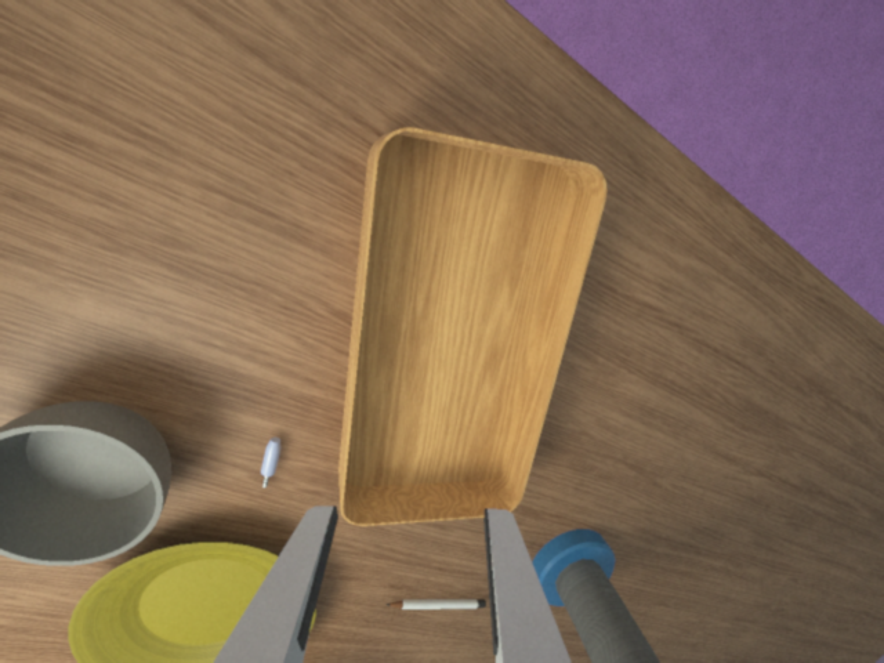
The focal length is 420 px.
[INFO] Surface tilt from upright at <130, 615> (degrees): 65 deg
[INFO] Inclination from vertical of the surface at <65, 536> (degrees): 8 deg
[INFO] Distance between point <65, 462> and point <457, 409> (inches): 10.7 inches
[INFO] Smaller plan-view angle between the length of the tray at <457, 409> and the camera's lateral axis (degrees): 81 deg
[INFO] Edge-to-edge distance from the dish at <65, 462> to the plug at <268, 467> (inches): 2.2 inches
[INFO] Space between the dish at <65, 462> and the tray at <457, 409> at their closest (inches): 4.3 inches
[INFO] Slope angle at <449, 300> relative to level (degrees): 0 deg
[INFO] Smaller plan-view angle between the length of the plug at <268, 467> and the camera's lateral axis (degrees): 72 deg
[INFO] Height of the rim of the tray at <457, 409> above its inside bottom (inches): 1.6 inches
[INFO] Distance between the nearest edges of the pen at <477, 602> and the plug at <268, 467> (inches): 7.2 inches
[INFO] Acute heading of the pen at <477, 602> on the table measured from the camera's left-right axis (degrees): 19 deg
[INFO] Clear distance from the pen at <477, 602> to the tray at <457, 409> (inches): 5.4 inches
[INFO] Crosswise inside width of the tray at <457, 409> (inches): 5.6 inches
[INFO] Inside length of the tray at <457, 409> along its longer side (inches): 10.6 inches
